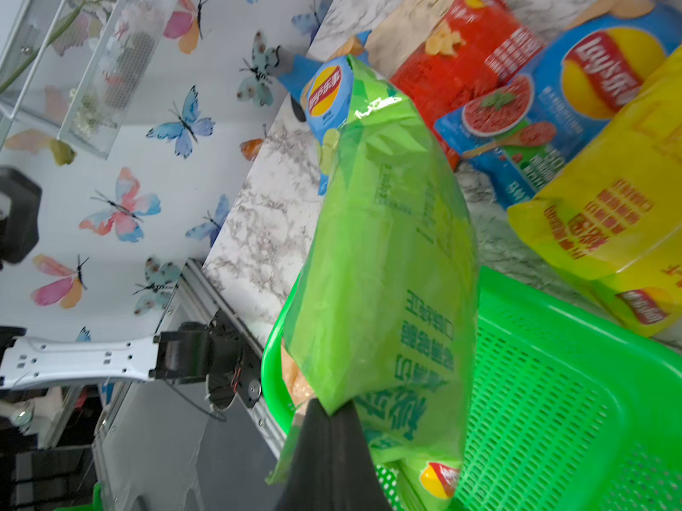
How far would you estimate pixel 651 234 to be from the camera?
23.6 cm

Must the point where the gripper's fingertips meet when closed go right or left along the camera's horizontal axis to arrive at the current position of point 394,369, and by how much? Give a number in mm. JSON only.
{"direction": "right", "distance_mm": 22}

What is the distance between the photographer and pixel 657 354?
20.6 cm

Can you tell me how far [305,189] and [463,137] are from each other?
11.89 inches

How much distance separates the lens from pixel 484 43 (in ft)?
1.130

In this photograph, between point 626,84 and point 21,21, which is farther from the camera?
point 21,21

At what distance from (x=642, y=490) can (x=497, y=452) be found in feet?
0.341

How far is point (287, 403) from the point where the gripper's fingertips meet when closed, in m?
0.306

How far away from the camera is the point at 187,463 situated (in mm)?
551

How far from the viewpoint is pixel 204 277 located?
671 mm

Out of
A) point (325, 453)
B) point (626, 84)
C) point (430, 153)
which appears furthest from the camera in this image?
point (626, 84)

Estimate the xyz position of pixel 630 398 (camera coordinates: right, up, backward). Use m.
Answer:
(0.247, -0.115, -0.264)

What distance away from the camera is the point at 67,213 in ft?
1.683

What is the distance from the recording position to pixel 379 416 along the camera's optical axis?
0.293 feet

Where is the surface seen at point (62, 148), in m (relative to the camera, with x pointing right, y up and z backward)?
(-0.498, 0.178, -0.475)

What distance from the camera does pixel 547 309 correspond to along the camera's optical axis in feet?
0.802

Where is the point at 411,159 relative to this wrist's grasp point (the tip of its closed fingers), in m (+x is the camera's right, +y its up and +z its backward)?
(0.036, 0.088, -0.029)

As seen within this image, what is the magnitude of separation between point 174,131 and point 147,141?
0.057 metres

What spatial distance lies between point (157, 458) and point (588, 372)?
2.539 feet

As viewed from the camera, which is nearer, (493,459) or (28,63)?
(493,459)

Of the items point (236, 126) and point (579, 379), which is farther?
point (236, 126)

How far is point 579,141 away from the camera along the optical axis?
11.40 inches

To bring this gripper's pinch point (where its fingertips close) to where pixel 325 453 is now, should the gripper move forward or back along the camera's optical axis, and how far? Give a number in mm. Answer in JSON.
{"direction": "back", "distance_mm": 28}

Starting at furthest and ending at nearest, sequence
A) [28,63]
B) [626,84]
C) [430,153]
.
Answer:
1. [28,63]
2. [626,84]
3. [430,153]

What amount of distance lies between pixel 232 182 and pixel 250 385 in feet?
1.532

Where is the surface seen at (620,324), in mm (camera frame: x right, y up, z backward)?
(251, -58, -276)

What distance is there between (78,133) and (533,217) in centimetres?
54.9
